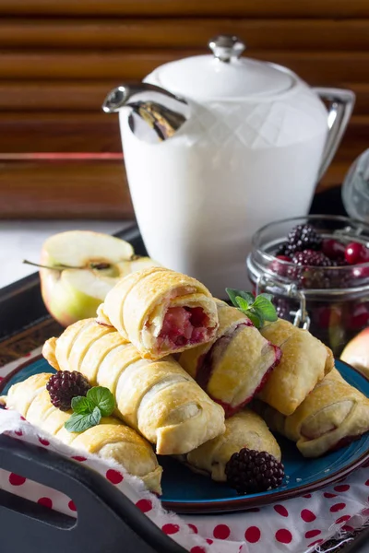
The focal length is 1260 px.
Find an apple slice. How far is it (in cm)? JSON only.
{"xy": [83, 272], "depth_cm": 79.9}
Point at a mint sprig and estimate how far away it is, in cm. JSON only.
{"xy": [254, 306], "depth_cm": 67.8}
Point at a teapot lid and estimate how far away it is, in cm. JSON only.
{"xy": [222, 74], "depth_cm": 82.8}
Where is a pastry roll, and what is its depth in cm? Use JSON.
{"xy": [140, 387], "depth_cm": 62.7}
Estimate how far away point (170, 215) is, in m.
0.841
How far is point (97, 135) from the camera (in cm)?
107.2
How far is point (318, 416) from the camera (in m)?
0.649
